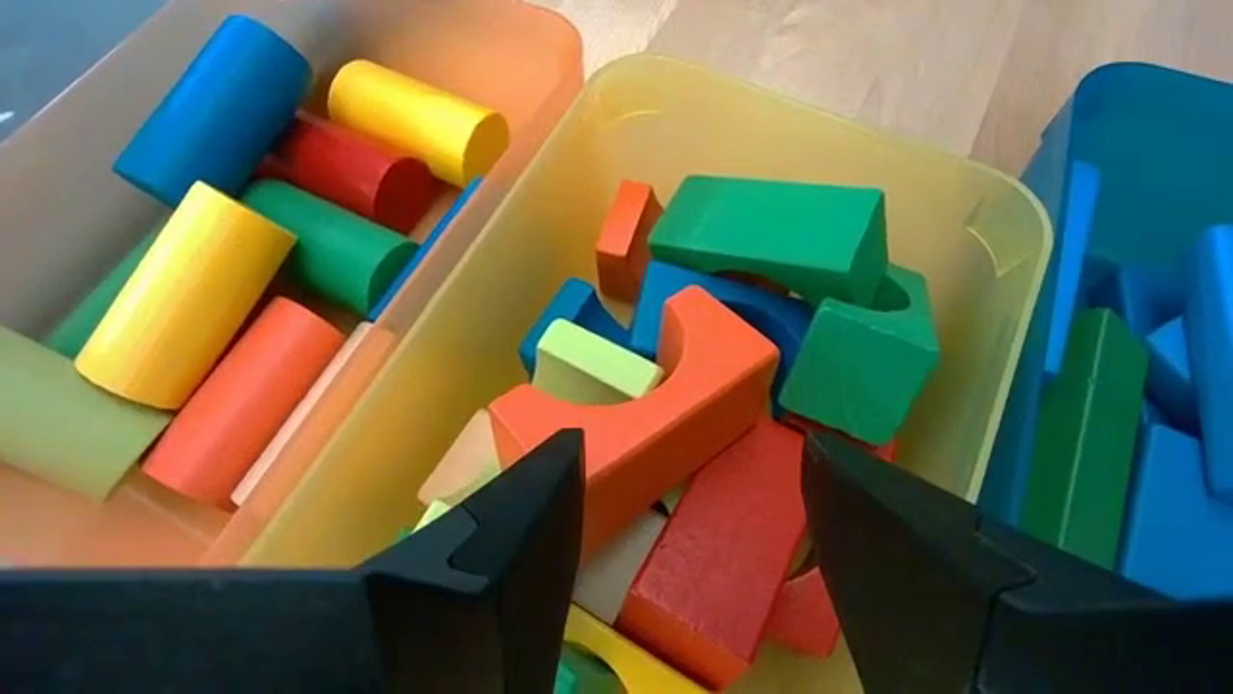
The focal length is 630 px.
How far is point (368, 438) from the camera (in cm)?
14.3
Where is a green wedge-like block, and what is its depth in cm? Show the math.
Position in the image: (771, 232)
Endpoints: (654, 229), (886, 248)
Size in the image = sqrt((886 - 654)**2 + (248 - 229)**2) = 233 px
Real size ~ 6.4 cm
Distance = focal length * real size / size in the image = 630 * 6.4 / 233 = 17.3 cm
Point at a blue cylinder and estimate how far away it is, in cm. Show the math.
Position in the image: (210, 106)
Endpoints: (159, 200), (283, 39)
Size in the image = sqrt((283 - 159)**2 + (200 - 39)**2) = 203 px
Real size ~ 6.3 cm
Distance = focal length * real size / size in the image = 630 * 6.3 / 203 = 19.6 cm
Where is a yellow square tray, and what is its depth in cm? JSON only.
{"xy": [1002, 241], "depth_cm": 16.2}
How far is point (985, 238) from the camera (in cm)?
16.6
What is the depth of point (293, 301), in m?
0.199
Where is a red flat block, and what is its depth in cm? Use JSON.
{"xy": [723, 550], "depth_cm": 14.5}
